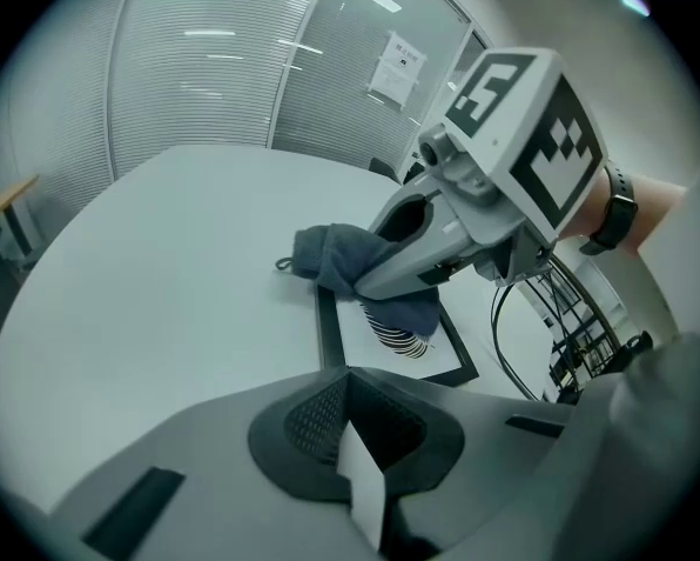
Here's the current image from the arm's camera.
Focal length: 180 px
How far does the cloth at (334, 255) lie from the point of view of this shot, in m? Format: JSON
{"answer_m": 0.128}

Which is the more faraway one, the point at (460, 319) or the point at (384, 226)? Format: JSON
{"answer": "point at (460, 319)"}

I need the depth offset of the point at (350, 192) relative to the point at (439, 339), please. Measure in m. Format: JSON
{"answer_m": 0.252}

Compare the point at (482, 175) with the point at (289, 155): which one is closer to the camera? Format: JSON
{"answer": "point at (482, 175)"}

